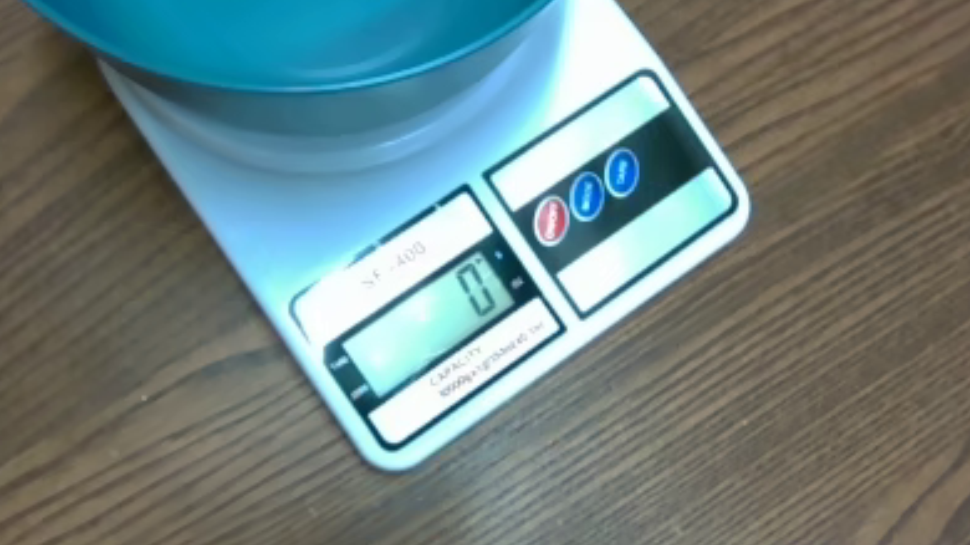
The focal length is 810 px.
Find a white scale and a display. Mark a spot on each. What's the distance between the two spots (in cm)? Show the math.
White scale: pixel (453, 240), depth ≈ 24.9 cm
Display: pixel (453, 304), depth ≈ 24.8 cm
Offset in the image plane ≈ 2.0 cm
Depth offset = 24.9 - 24.8 = 0.1 cm
Distance = √(offset in the image plane² + depth offset²) = √(2.0² + 0.1²) = 2.0 cm
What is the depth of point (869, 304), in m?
0.28
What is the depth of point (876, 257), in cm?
28.0
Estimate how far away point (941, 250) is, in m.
0.28
